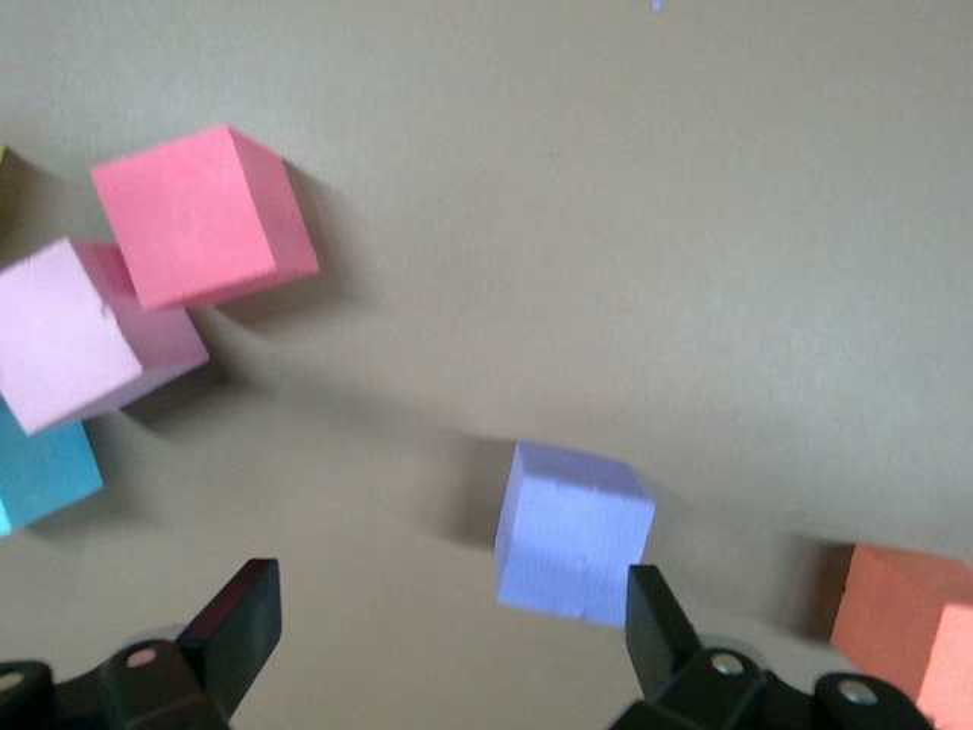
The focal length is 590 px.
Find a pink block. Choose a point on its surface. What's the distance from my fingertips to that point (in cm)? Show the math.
Where the fingertips would meet: pixel (454, 594), depth ~ 16.4 cm
Pink block: pixel (201, 206), depth ~ 23.4 cm
Forward = object depth - fingertip depth = 23.4 - 16.4 = 7.0 cm
Right of the fingertips ~ -10.6 cm
Down from the fingertips ~ -12.8 cm
Distance = sqrt(forward**2 + right**2 + down**2) = sqrt(7.0**2 + (-10.6)**2 + (-12.8)**2) = 18.0 cm
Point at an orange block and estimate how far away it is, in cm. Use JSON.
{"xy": [903, 627], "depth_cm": 27.0}
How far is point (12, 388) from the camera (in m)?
0.244
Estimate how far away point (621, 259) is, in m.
0.294
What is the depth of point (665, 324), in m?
0.298
